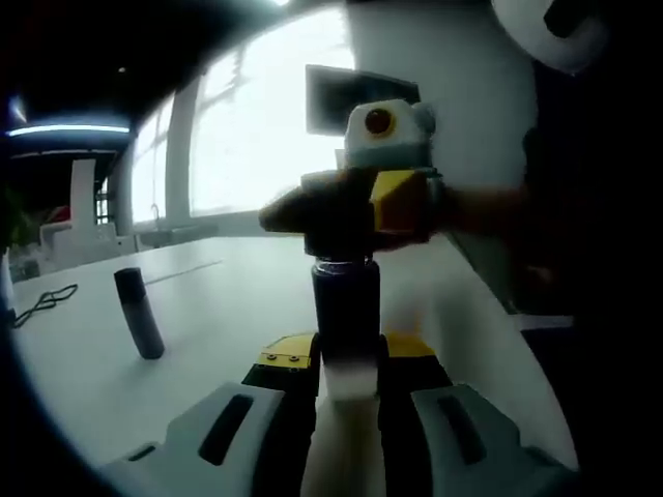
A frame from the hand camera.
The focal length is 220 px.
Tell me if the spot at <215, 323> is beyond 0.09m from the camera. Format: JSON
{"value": true}
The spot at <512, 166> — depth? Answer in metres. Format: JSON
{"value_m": 0.890}
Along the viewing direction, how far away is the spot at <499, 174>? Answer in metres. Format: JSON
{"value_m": 0.931}
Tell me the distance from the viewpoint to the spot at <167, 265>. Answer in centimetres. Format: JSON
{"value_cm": 48.4}
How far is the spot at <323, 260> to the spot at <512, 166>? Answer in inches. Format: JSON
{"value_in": 52.5}
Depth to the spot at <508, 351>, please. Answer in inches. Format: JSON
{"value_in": 4.8}
